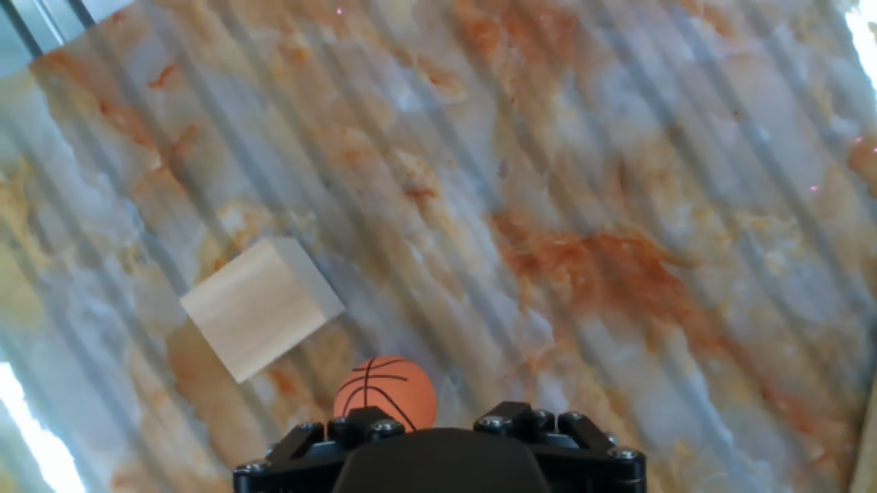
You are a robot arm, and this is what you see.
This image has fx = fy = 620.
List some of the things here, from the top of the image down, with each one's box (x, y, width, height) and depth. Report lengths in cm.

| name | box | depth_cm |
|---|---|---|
| beige wooden block | [181, 238, 163, 144] | 34.5 |
| orange basketball | [334, 356, 103, 75] | 35.2 |

